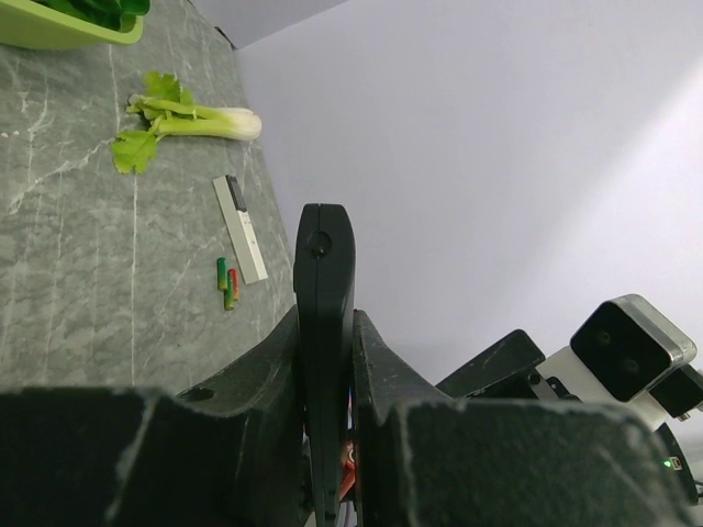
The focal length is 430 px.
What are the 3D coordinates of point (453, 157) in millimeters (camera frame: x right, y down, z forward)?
(190, -201, 792)

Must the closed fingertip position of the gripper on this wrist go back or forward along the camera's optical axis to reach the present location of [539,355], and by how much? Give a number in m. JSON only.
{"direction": "forward", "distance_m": 0.077}

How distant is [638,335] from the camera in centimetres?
20.9

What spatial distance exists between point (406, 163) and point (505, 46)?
27.0 centimetres

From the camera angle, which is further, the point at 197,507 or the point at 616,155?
the point at 616,155

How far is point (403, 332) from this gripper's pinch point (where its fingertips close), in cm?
68.3

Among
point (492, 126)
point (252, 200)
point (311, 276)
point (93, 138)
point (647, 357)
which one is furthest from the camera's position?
point (492, 126)

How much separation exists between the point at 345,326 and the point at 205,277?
0.439 meters

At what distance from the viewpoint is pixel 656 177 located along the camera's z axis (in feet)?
2.372

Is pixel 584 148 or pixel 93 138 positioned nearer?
pixel 93 138

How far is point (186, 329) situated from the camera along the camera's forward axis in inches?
17.22

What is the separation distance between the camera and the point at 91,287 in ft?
1.108

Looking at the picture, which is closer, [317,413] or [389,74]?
[317,413]

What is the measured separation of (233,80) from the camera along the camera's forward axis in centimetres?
78.7

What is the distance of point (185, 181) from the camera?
1.711 ft

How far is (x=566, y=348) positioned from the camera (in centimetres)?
24.0

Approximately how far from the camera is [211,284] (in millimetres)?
510

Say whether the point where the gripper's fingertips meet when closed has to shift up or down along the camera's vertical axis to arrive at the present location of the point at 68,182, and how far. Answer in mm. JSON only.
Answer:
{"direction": "up", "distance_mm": 86}

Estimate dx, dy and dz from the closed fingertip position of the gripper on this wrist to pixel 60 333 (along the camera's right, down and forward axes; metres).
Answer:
(-0.198, 0.029, 0.150)

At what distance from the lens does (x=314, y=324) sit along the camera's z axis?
9.2cm

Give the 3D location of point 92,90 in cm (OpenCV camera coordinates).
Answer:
(-24.6, -16.8, 40.7)

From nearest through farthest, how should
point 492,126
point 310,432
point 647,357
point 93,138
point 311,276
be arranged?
1. point 311,276
2. point 310,432
3. point 647,357
4. point 93,138
5. point 492,126

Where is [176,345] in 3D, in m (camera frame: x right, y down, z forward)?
(-0.169, 0.077, 0.415)

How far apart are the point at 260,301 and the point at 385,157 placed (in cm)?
37.6

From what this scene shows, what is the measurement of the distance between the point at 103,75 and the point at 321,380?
464mm

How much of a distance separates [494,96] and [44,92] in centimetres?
68.7

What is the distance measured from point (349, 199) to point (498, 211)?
275 mm
